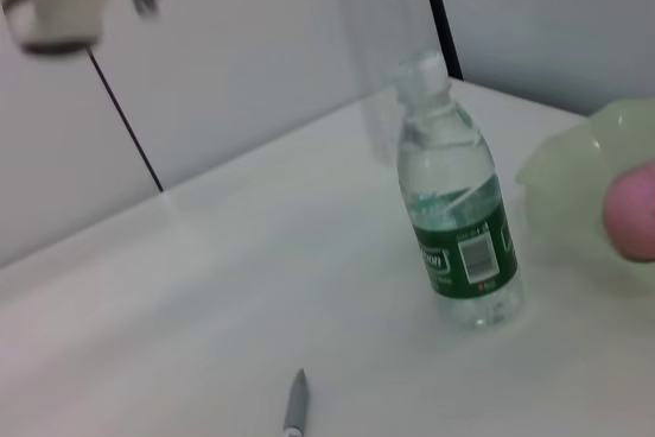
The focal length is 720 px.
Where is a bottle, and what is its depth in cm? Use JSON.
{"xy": [446, 170], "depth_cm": 41.6}
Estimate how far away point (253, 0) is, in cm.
81.3
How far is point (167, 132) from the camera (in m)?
0.830
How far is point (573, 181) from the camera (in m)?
0.538
